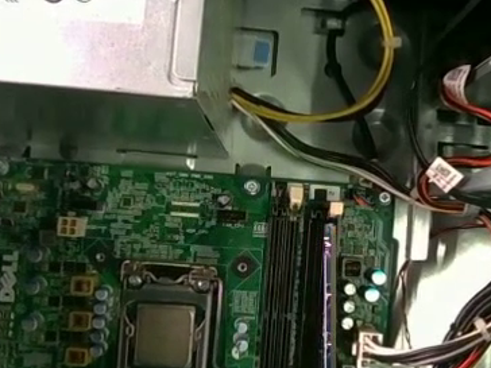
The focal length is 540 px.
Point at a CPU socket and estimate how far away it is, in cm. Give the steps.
Location: (170, 301)
Edges: (120, 328), (213, 333)
Apparent size = √((213 − 120)² + (333 − 328)²) = 93 px
True size ≈ 4.8 cm
Distance from the camera = focal length × true size / apparent size = 540 × 4.8 / 93 = 27.9 cm
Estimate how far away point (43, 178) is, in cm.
28.3
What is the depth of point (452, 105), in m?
0.246
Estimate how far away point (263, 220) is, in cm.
29.0
